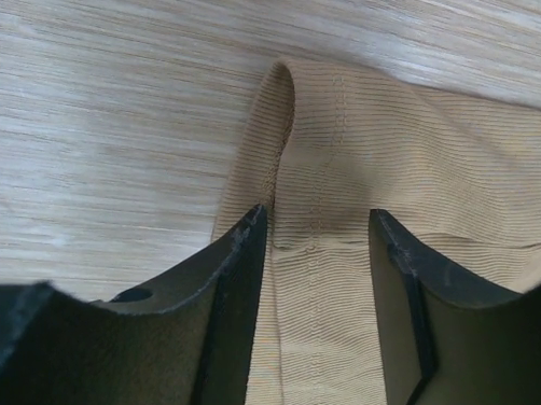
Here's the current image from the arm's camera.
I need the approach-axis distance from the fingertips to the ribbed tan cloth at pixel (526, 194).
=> Looks like 0.018 m.
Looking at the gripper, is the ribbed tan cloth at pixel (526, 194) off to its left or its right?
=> Right, judging by the image.
